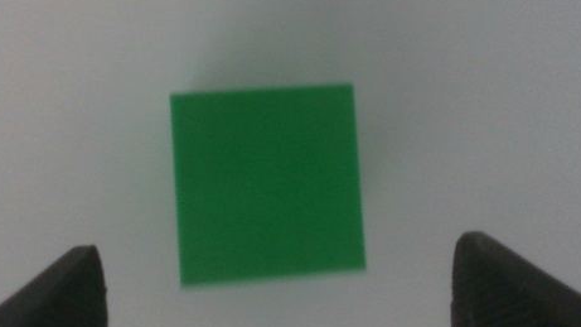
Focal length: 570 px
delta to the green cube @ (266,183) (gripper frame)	Left by 0.4 centimetres, then up by 0.6 centimetres, then forward by 3.8 centimetres
